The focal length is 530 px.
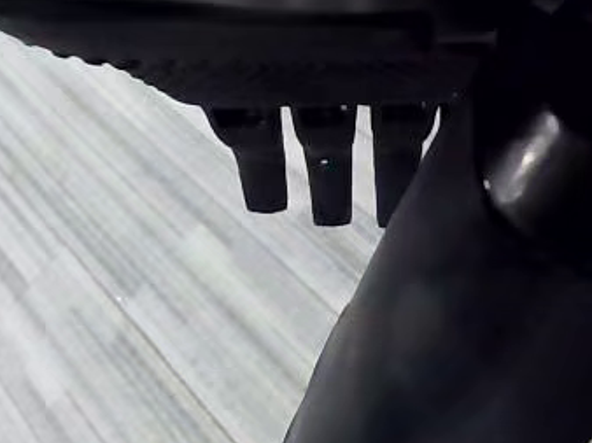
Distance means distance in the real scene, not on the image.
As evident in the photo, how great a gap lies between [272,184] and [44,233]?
2.973 ft

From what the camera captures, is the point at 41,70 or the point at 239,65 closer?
the point at 239,65

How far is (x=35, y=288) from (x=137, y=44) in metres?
0.970

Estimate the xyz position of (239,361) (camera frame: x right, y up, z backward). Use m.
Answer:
(-0.073, -0.189, -0.747)

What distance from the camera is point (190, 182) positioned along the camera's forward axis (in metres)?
0.882

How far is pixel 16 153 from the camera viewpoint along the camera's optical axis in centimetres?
107.5

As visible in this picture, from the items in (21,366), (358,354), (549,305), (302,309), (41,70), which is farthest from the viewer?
(41,70)

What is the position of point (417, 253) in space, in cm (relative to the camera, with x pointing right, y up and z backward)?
(1.5, -0.4, -6.4)

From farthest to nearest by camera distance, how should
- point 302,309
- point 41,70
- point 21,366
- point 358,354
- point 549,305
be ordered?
1. point 41,70
2. point 21,366
3. point 302,309
4. point 358,354
5. point 549,305

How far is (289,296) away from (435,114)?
0.644 metres

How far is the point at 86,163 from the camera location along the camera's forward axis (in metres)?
0.994

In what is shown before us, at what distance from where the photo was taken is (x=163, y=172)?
2.998ft

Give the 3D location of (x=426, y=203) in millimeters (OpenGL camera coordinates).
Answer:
(16, 2, -63)

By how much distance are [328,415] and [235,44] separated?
0.190 ft

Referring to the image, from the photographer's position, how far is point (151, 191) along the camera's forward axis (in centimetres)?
91.1

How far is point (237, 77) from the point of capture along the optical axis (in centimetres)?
8.4

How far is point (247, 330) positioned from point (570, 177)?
2.398 feet

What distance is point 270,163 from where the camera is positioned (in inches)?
6.18

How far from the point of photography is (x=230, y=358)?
75.3 cm

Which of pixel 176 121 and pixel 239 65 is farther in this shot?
pixel 176 121

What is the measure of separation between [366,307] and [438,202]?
0.077 ft

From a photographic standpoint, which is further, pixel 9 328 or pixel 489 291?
pixel 9 328

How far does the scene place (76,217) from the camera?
3.158 ft
